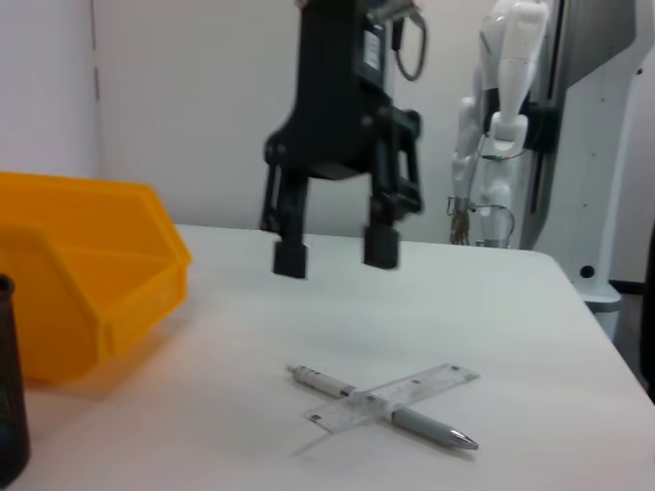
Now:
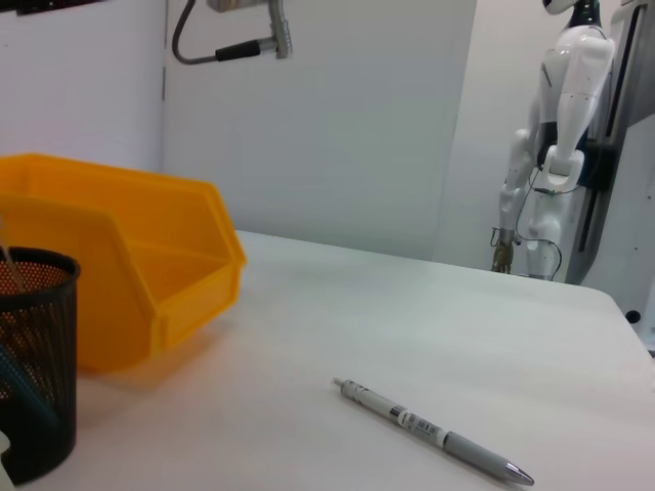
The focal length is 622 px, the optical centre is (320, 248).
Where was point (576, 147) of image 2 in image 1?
[519, 112]
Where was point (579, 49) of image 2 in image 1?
[514, 15]
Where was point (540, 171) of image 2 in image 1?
[487, 138]
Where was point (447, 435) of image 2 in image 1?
[395, 408]
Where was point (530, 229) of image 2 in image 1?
[482, 196]
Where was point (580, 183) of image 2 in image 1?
[526, 147]
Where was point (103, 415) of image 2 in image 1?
[57, 426]
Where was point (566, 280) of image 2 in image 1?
[520, 243]
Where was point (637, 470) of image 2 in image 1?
[576, 422]
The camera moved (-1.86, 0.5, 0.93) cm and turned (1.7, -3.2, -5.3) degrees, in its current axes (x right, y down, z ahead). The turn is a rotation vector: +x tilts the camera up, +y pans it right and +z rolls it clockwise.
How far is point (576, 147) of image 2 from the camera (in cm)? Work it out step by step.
In image 1: (519, 112)
Lens distortion: small
With the camera's turn undone = (519, 112) rotated by (-1.7, 3.2, 5.3) degrees = (568, 149)
Disparity in x = 568 - 576 = -8 px, too small to triangulate
Depth by eye ~ 182.7 cm
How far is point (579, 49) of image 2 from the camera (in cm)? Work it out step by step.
In image 1: (514, 15)
Lens distortion: small
With the camera's turn undone = (514, 15) rotated by (-1.7, 3.2, 5.3) degrees = (571, 52)
Disparity in x = 571 - 579 = -8 px, too small to triangulate
Depth by eye ~ 171.7 cm
